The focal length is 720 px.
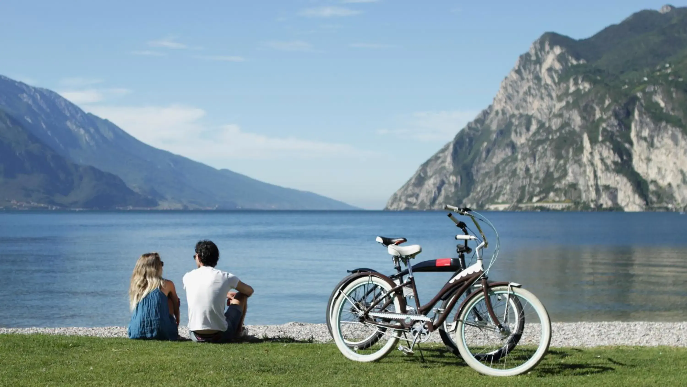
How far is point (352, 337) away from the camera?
10.8m

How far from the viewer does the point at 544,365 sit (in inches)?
410

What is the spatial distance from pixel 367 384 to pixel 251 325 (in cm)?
1395

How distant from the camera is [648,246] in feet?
260

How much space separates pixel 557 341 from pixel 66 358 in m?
10.9

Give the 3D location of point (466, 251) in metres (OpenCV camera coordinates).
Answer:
(1.71, 0.80, 10.02)

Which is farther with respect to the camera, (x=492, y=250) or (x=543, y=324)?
(x=492, y=250)

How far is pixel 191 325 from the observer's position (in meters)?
12.1

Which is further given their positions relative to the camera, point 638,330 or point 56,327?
point 56,327

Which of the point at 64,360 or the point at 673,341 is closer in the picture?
the point at 64,360

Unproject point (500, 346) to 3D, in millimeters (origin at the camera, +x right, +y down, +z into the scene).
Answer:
(2117, 2071, 9750)

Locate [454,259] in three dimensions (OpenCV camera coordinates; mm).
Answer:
(1524, 913, 9922)

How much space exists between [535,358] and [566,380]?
46 cm

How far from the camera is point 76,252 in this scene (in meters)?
67.8

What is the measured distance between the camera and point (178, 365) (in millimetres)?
9891

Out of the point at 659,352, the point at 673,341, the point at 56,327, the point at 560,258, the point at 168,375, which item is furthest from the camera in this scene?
the point at 560,258

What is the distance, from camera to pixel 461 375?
9.55 m

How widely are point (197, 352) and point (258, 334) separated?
7.31m

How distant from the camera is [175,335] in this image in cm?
1238

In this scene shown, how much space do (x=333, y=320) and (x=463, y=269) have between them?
2126 mm

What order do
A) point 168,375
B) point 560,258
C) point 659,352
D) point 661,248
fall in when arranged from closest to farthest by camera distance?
point 168,375 < point 659,352 < point 560,258 < point 661,248

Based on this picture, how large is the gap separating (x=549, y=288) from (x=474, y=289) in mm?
29805

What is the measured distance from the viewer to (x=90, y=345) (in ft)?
38.8
